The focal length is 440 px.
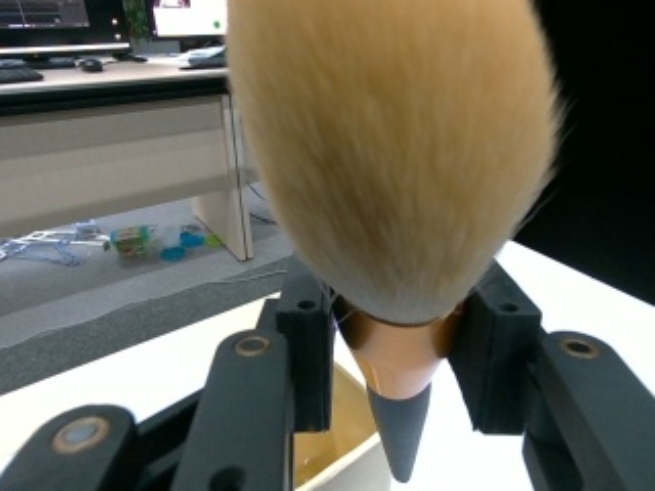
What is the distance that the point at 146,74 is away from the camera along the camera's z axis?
102.5cm

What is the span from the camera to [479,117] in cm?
5.2

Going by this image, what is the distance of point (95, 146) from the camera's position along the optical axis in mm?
1349

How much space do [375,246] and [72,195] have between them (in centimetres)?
153.1

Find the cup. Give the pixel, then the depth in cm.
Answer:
(342, 461), 19.9 cm

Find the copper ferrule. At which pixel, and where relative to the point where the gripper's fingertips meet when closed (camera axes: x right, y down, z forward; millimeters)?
(400, 354), offset (-3, 14, -29)

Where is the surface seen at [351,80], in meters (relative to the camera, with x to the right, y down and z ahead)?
(0.003, -0.019, 0.050)

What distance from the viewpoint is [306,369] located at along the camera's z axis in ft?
0.267

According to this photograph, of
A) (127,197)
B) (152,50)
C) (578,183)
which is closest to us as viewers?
(578,183)

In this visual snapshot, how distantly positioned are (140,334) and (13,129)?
0.669 meters

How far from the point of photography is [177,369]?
425 millimetres

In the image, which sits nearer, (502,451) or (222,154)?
(502,451)

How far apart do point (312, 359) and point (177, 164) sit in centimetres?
154.3

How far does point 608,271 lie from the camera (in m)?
0.709

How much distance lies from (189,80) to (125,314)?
87.1cm

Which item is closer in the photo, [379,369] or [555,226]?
[379,369]

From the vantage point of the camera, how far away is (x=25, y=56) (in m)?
1.479

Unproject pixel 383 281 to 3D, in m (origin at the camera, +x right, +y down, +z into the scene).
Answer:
(0.008, 0.005, 0.066)

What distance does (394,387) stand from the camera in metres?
0.092
